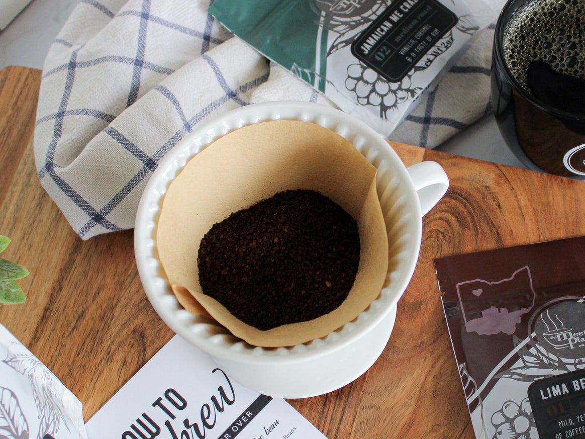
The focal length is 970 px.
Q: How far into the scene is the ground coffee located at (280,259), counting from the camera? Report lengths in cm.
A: 42.7
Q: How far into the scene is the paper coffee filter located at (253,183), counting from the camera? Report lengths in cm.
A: 43.7
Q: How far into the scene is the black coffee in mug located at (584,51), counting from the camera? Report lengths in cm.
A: 49.1
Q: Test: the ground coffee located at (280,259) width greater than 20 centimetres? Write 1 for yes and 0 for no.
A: 0
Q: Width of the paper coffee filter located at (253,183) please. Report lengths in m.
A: 0.097
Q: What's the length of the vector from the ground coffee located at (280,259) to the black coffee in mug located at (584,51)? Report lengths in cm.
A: 19.3
